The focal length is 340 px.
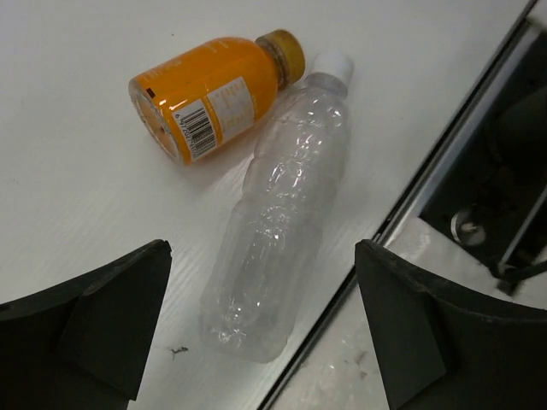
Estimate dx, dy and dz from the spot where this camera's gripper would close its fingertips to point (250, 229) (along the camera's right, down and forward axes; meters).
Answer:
(-0.009, -0.005, 0.048)

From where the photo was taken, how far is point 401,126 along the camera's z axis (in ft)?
0.879

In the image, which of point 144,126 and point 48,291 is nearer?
point 48,291

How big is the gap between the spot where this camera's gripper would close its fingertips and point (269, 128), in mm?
97

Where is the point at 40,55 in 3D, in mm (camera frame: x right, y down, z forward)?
(-188, -124, 264)

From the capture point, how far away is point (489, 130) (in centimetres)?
26.4

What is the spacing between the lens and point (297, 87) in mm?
263

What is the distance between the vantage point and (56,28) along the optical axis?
10.49 inches

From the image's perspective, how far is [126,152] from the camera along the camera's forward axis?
0.840ft

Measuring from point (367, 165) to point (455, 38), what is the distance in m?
0.135

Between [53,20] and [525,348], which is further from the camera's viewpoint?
[53,20]

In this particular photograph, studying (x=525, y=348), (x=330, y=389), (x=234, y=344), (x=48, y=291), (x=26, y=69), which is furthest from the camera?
(x=26, y=69)

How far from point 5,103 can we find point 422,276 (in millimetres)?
319

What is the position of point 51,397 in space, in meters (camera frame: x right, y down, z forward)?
(-0.051, 0.043, 0.075)

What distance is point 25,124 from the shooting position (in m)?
0.257

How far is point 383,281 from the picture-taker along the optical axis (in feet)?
0.367

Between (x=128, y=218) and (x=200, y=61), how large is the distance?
12.7 centimetres

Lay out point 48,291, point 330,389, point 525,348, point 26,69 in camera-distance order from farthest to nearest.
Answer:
point 26,69 > point 330,389 > point 48,291 > point 525,348

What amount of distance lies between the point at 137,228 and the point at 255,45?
155 millimetres

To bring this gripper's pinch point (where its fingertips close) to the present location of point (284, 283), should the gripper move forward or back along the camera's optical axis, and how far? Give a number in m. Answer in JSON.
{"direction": "forward", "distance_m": 0.054}

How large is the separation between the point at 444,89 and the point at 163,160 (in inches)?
9.19

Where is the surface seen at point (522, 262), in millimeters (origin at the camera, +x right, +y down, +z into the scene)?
(191, 41, 256)

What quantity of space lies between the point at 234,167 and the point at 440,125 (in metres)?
0.170

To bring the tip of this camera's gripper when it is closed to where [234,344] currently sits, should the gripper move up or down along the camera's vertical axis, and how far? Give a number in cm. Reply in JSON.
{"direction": "down", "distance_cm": 6.0}

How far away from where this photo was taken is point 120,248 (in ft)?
0.814

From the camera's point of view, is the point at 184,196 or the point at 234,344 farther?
the point at 184,196

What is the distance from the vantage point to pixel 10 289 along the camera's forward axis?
24.2cm
